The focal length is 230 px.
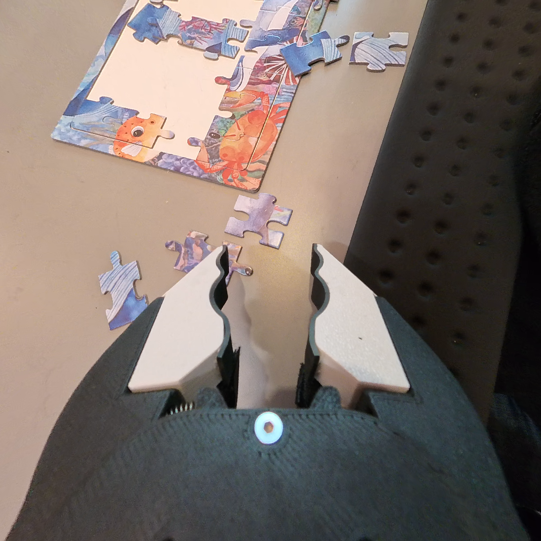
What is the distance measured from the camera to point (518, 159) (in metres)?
0.15

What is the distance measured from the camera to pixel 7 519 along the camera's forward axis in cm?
15.9

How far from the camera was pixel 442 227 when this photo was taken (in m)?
0.15

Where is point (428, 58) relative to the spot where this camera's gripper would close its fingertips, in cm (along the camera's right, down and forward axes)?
(12.1, -14.7, 2.2)

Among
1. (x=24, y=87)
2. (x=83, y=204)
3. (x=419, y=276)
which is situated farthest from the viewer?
(x=24, y=87)

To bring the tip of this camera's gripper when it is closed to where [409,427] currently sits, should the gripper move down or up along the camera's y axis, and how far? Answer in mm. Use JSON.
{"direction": "down", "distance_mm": 52}

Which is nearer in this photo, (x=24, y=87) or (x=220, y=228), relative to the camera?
(x=220, y=228)

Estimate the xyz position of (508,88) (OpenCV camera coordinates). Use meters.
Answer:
(0.167, -0.128, 0.160)

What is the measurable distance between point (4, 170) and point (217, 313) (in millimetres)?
296

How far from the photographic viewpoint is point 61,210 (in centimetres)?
20.5

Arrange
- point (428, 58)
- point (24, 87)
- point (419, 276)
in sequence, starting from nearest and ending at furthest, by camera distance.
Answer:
point (419, 276), point (428, 58), point (24, 87)

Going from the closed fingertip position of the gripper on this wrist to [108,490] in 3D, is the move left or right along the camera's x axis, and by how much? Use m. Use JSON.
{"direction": "left", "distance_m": 0.029}

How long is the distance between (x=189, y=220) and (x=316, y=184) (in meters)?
0.11

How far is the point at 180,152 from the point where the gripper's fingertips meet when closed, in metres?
0.13

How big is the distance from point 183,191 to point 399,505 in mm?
215

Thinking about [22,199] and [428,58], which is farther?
[22,199]

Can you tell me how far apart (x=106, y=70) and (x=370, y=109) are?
0.864 feet

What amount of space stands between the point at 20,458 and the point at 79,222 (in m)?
0.18

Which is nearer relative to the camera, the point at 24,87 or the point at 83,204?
the point at 83,204

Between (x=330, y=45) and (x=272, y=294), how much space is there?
9.10 inches

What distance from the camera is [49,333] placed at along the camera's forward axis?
0.599 ft

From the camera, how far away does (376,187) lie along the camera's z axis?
166mm

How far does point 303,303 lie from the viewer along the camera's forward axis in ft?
0.55

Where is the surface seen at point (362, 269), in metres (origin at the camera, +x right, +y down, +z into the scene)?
(0.061, -0.001, 0.150)

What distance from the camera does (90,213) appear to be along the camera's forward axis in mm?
201

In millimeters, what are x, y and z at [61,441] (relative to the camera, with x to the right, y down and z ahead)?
(-47, 38, 51)

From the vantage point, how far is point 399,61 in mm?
196
